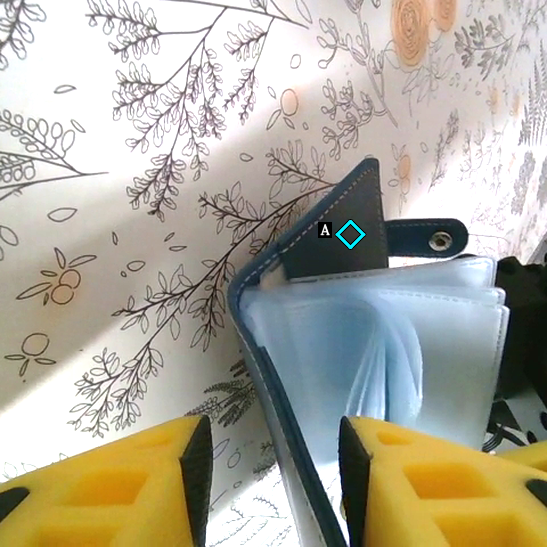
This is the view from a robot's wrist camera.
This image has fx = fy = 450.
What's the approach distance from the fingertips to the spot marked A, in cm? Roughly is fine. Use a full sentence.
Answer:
For the fingertips to be even with the spot marked A, the arm must advance 7 centimetres.
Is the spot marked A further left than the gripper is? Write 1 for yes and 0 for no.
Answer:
0
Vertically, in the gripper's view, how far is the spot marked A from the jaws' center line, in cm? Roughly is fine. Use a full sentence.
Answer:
The tool-frame vertical offset from the gripper line to the spot marked A comes out to 2 centimetres up.
